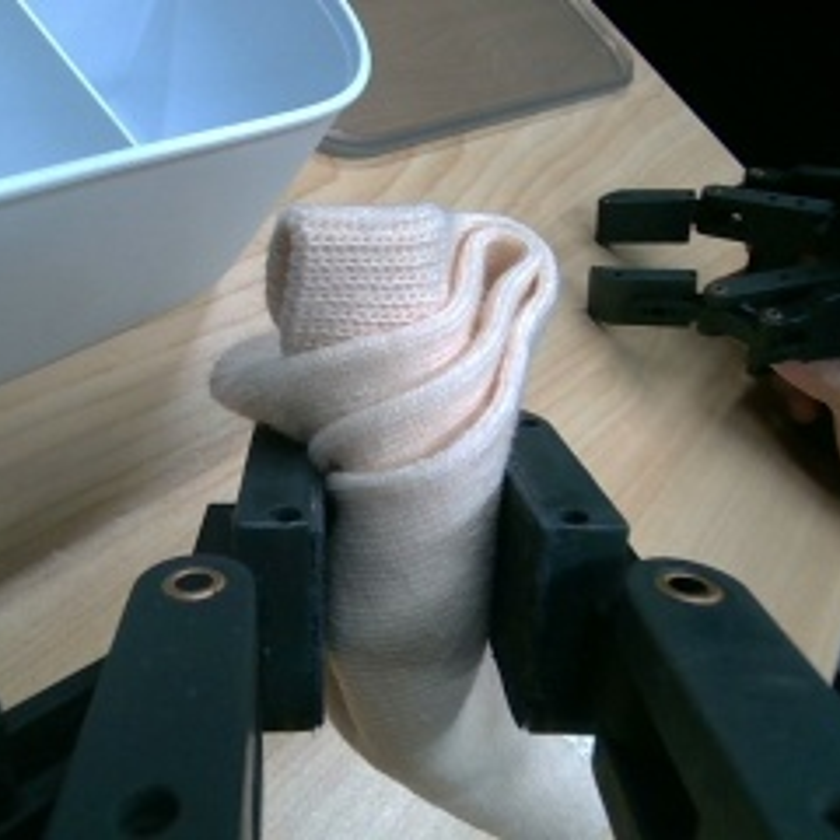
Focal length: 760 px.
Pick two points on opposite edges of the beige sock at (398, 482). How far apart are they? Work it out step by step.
Physical size: about 7.4 cm
Endpoints: (374, 207), (426, 797)
Size in the image = sqrt((426 - 374)^2 + (797 - 207)^2) = 592 px
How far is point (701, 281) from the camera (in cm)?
37.8
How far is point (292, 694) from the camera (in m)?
0.079
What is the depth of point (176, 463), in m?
0.190
